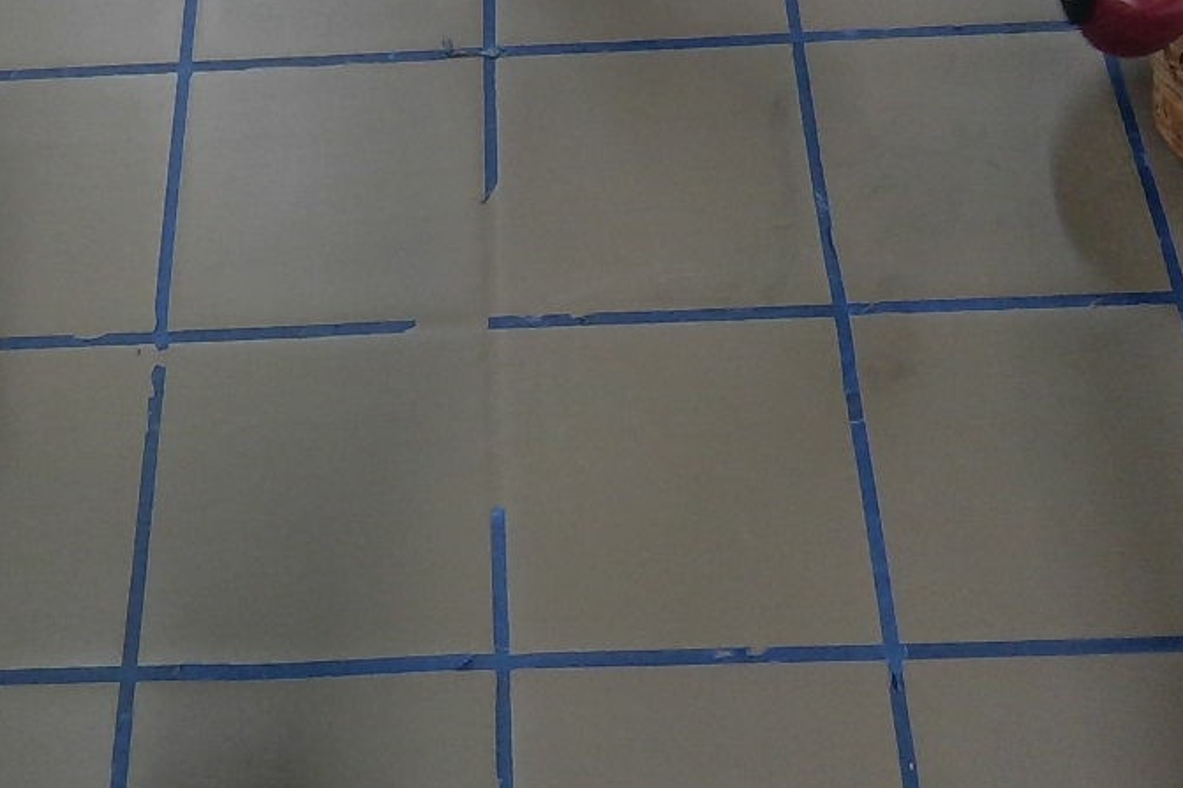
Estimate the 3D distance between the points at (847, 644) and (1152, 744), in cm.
18.5
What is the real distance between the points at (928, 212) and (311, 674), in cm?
54.7
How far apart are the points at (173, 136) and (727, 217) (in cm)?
43.2
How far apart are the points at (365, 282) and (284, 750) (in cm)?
33.1
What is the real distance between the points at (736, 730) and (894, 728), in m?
0.10
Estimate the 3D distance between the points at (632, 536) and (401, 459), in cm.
16.4
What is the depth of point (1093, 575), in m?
0.79
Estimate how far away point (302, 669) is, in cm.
79.1
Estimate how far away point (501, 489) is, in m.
0.83
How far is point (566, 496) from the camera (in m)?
0.83
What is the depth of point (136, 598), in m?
0.82
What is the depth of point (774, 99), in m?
0.95
